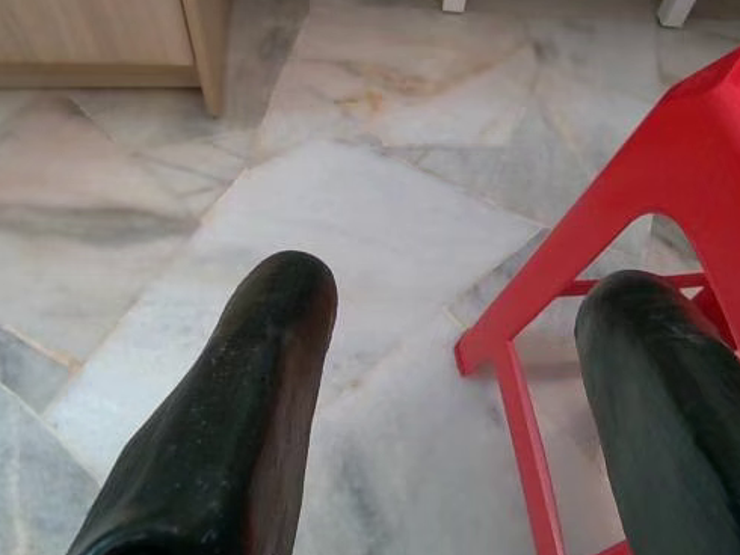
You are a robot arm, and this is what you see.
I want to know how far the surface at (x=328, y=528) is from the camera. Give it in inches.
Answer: 23.3
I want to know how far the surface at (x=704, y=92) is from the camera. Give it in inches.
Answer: 11.7
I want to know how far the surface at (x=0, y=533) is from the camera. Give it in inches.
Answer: 22.7
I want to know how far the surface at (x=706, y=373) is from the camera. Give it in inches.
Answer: 2.7
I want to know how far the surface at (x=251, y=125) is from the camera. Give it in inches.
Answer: 33.5
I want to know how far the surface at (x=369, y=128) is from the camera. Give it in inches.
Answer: 34.1
